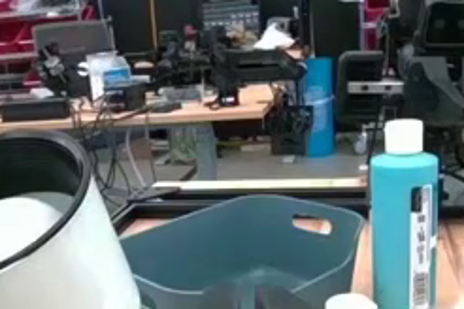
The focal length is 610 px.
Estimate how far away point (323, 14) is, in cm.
447.6
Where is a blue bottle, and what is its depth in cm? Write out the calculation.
Pixel: (402, 176)
Edge pixels: (372, 222), (436, 222)
Apparent size = 436 − 372 = 64 px
Real size ≈ 4.7 cm
Distance from the camera = focal length × real size ÷ apparent size = 610 × 4.7 ÷ 64 = 44.8 cm
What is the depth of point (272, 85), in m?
2.317
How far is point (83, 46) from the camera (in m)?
3.342
